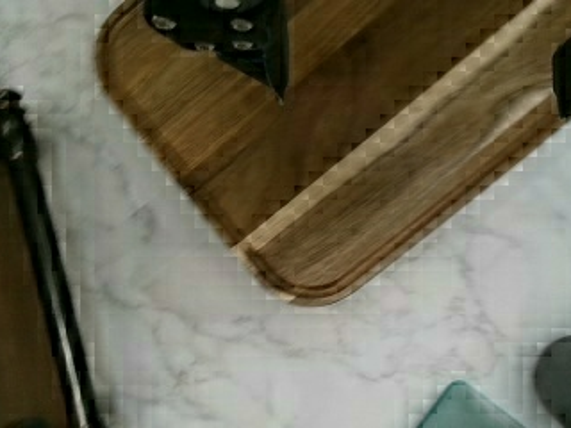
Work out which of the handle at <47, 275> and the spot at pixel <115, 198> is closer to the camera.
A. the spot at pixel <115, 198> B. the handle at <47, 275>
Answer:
B
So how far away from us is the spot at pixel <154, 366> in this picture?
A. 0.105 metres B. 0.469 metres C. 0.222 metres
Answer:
B
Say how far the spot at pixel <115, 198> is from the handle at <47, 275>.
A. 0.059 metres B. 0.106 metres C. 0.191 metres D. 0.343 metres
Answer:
B
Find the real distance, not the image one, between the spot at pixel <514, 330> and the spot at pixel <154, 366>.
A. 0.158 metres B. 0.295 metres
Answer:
B
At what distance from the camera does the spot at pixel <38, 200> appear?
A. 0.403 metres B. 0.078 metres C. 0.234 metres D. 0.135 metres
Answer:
A
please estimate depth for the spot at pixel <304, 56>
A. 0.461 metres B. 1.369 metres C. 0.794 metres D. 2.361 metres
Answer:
A
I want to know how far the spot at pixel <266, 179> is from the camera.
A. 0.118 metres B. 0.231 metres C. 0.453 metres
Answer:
C
